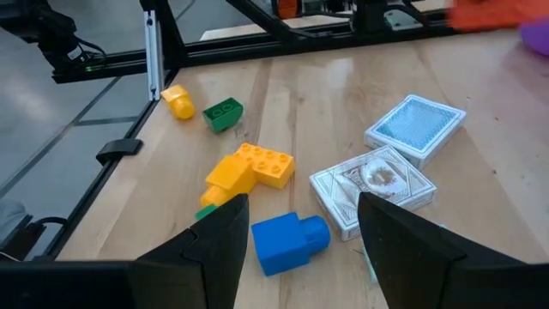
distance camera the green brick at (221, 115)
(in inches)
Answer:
About 14.2 inches from the camera.
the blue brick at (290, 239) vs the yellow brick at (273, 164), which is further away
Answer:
The yellow brick is deeper.
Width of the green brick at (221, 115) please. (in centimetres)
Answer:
The green brick at (221, 115): about 5.0 centimetres.
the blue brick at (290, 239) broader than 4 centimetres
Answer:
Yes
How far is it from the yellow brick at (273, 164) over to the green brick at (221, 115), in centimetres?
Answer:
I'd say 11.9 centimetres.
